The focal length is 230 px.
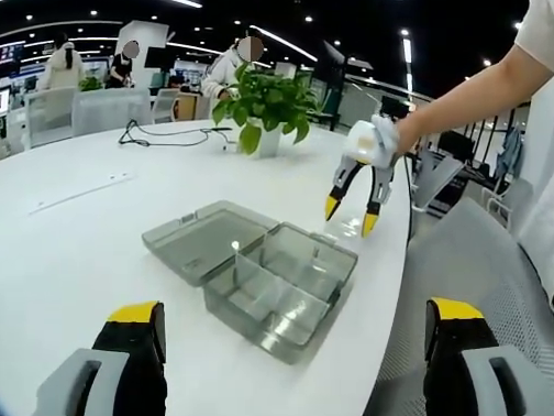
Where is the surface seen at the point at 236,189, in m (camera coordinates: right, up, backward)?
(-0.088, 0.039, -0.499)

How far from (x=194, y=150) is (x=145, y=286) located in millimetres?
564

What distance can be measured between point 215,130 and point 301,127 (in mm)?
502

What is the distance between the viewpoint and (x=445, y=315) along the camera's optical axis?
0.07m

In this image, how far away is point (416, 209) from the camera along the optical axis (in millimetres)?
1096

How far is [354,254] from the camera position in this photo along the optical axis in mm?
277

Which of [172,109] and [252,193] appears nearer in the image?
[252,193]

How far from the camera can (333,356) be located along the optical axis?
193 mm

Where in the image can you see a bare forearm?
[464, 105]

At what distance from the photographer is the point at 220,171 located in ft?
1.89

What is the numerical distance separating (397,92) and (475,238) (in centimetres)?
571.4

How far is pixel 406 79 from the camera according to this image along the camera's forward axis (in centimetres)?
430.6

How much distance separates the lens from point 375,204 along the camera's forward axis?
361 millimetres

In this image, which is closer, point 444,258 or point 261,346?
point 261,346

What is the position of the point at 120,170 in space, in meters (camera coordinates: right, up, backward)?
(-0.395, 0.091, -0.479)

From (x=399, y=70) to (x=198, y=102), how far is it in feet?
14.86

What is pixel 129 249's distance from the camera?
269mm

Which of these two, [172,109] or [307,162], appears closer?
[307,162]
